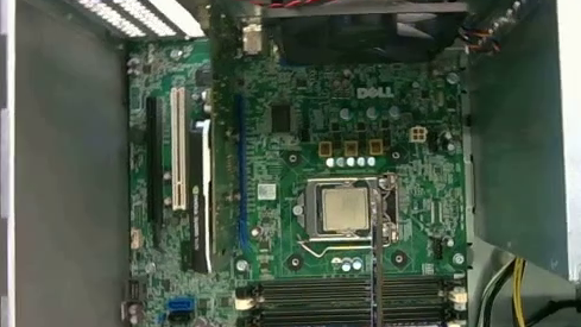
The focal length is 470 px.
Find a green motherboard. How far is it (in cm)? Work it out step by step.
Pixel: (263, 155)
Edge pixels: (131, 200), (469, 200)
Span in pixels = 469 - 131 = 338 px
Actual span: about 24.7 cm
Distance = focal length * actual span / span in pixels = 470 * 24.7 / 338 = 34.3 cm
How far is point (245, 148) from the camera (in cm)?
34.1
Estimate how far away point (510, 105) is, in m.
0.268
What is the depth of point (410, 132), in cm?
34.4
